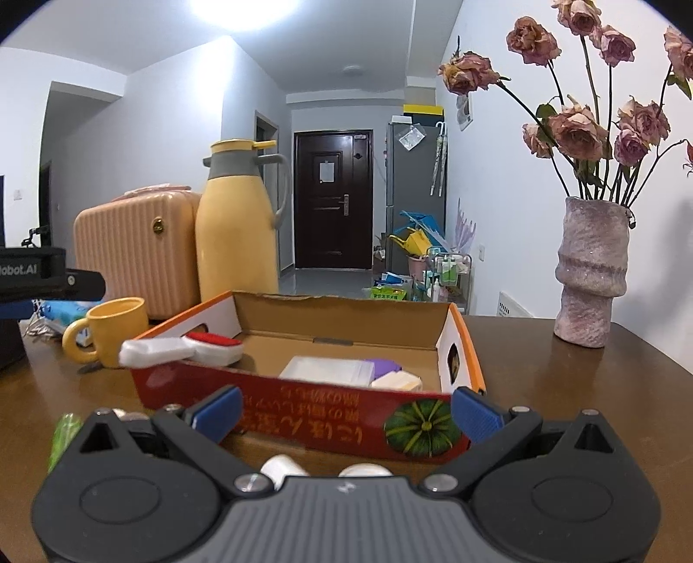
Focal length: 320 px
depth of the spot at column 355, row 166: 432 cm
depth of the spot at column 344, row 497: 5 cm
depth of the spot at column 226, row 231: 46 cm
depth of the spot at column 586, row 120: 23 cm
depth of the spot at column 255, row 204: 47 cm
